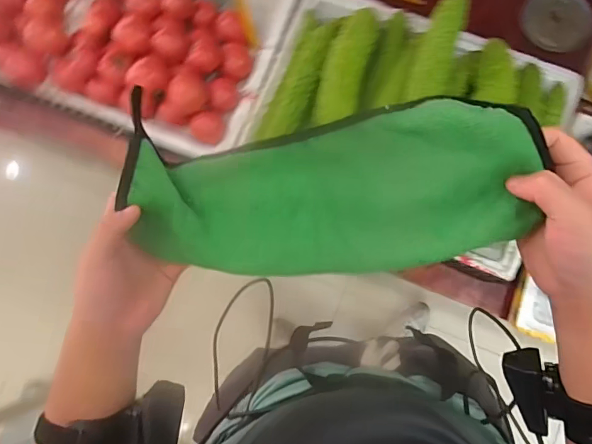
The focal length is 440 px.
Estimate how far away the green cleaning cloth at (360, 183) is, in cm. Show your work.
Endpoints: (115, 197), (542, 213)
Real size ≈ 34.5 cm
Apparent size = sqrt((542 - 115)^2 + (213 - 197)^2) = 427 px
Depth = focal length * real size / apparent size = 440 * 34.5 / 427 = 35.6 cm
